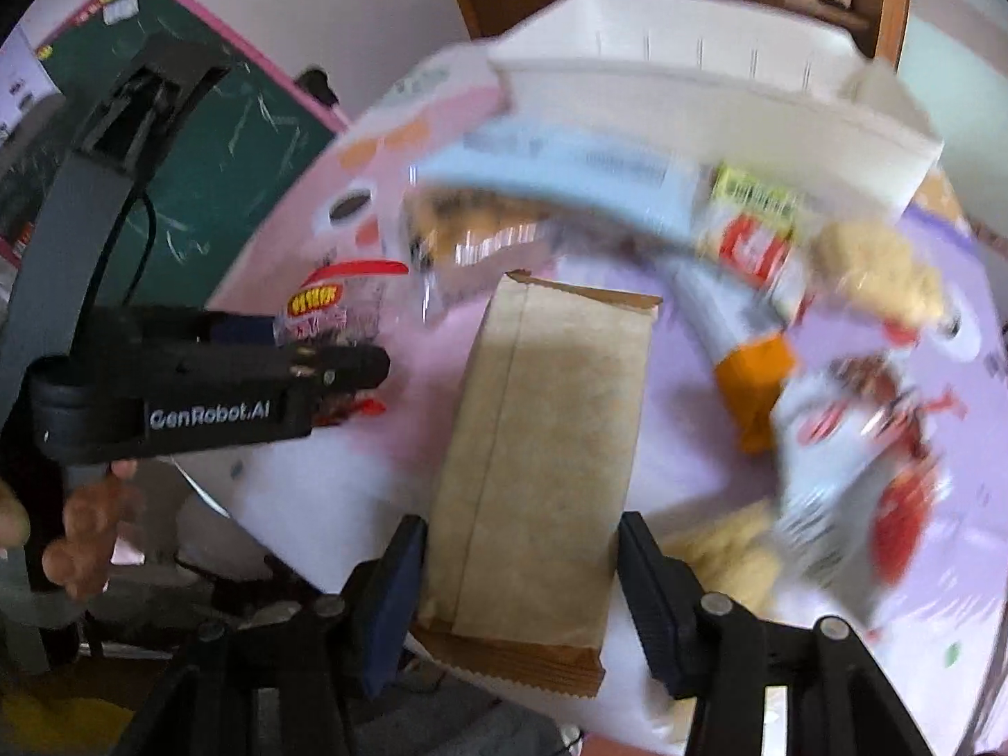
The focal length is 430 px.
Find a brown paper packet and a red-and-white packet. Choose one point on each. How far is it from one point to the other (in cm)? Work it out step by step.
Brown paper packet: at (536, 473), depth ~ 11.5 cm
Red-and-white packet: at (864, 483), depth ~ 10.2 cm
Difference in the image plane ~ 10.7 cm
Depth difference = 11.5 - 10.2 = 1.3 cm
Straight-line distance = sqrt(difference in the image plane**2 + depth difference**2) = sqrt(10.7**2 + 1.3**2) = 10.8 cm
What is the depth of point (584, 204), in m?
0.17
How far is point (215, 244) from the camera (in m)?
0.47
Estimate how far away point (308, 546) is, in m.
0.20
